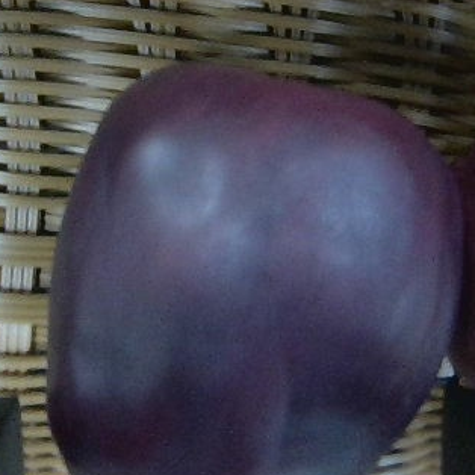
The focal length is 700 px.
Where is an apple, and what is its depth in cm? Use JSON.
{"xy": [257, 279], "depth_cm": 11.6}
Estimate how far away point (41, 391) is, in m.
0.194
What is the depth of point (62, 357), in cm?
12.8
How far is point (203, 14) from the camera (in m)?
0.172
